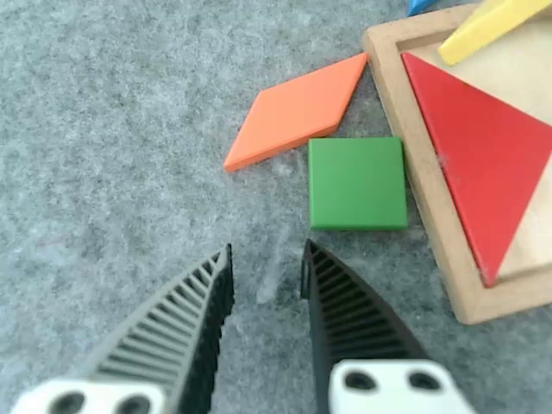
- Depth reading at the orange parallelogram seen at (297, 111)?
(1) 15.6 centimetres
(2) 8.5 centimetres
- 1
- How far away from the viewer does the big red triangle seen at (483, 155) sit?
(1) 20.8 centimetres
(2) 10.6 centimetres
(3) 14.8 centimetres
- 3
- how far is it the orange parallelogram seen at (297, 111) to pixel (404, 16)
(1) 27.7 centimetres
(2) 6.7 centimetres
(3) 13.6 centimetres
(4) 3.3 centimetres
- 2
